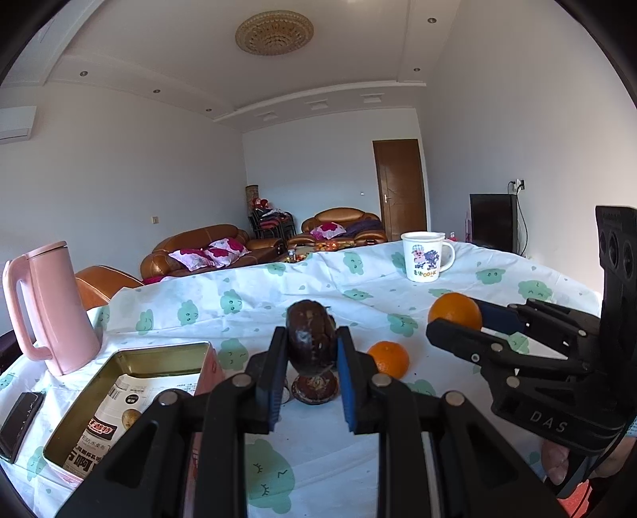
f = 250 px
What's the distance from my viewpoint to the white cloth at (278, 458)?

14.8 centimeters

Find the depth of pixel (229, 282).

48.4 centimeters

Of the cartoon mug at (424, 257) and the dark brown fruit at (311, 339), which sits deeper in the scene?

the cartoon mug

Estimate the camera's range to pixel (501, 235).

136.9 centimeters

